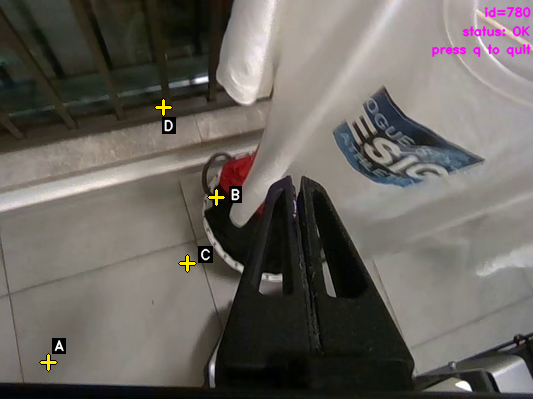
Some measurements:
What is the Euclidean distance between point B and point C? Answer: about 37 cm
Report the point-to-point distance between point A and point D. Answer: about 88 cm
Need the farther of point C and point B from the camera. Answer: point C
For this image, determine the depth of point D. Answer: about 105 cm
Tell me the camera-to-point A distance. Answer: about 112 cm
